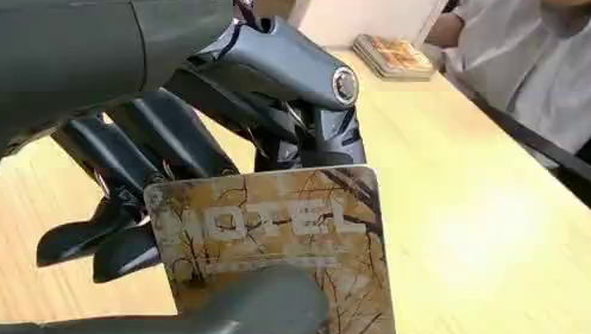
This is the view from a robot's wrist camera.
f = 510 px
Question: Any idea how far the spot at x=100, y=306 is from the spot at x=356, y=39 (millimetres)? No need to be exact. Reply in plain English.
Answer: I'd say 414 millimeters.

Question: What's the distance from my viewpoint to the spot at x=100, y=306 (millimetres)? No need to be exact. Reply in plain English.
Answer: Depth: 219 millimeters.

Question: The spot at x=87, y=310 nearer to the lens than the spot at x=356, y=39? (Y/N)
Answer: Y

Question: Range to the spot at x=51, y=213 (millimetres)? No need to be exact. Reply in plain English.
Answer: It's about 246 millimeters away.

